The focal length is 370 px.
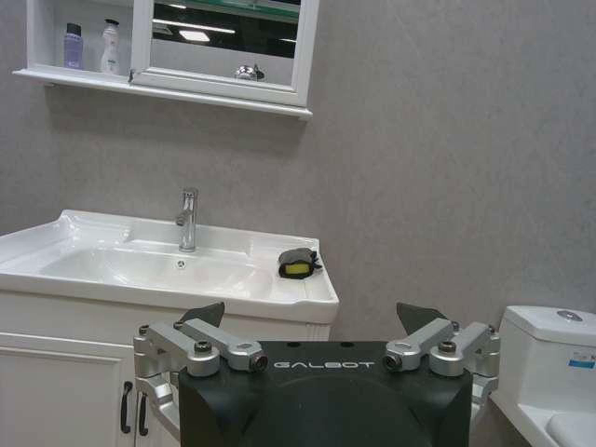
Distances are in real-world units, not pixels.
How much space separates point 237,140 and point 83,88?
39.1 centimetres

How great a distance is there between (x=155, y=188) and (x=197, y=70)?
0.322m

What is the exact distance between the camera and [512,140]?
0.937 m

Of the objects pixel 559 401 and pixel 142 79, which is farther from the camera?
pixel 559 401

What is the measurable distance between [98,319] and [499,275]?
1.015m

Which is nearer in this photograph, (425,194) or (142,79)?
(142,79)

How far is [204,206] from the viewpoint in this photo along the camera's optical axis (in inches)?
38.13

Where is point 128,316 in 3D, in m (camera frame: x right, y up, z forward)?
(-0.289, -0.158, 0.626)

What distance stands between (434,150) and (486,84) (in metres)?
0.200

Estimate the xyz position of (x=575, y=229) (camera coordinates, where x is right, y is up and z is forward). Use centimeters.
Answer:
(78.5, -1.2, 100.1)

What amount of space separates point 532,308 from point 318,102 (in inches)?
33.16

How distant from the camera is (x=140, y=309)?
62.5cm

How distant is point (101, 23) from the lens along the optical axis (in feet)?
2.809

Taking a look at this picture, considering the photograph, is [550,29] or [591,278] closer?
[550,29]

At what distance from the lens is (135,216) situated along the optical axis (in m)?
0.971

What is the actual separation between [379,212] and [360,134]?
21.4cm

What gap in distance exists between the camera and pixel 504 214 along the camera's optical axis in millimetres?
988

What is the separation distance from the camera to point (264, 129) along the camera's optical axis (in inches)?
36.14

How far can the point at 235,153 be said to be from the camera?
0.933 metres

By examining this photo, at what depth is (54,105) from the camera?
2.931ft

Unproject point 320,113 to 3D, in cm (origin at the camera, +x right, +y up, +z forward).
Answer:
(6.6, 28.2, 91.0)
